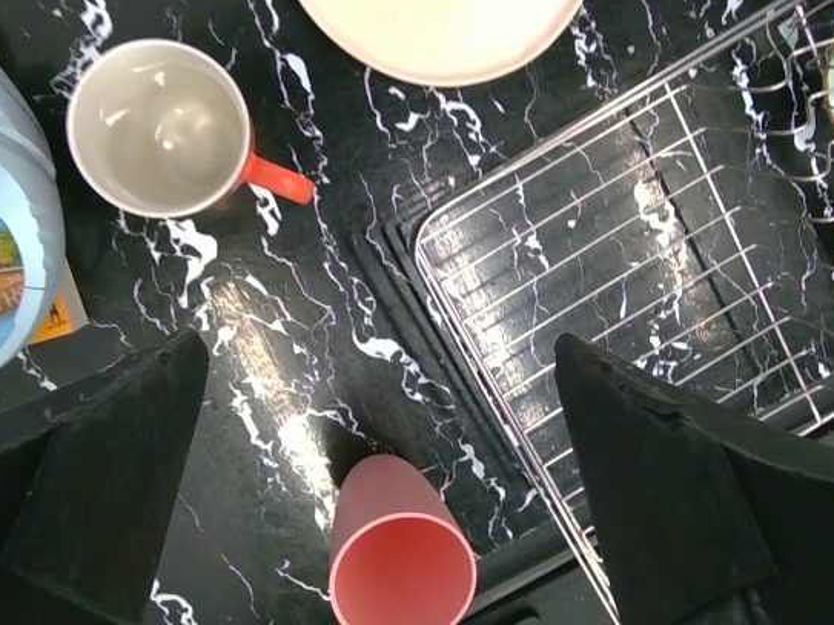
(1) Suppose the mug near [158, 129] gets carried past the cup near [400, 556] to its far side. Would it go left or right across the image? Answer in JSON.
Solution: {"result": "right"}
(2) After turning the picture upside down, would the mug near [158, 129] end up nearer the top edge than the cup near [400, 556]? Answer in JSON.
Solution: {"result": "no"}
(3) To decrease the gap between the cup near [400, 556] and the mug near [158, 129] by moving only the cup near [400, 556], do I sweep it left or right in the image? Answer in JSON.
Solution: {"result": "left"}
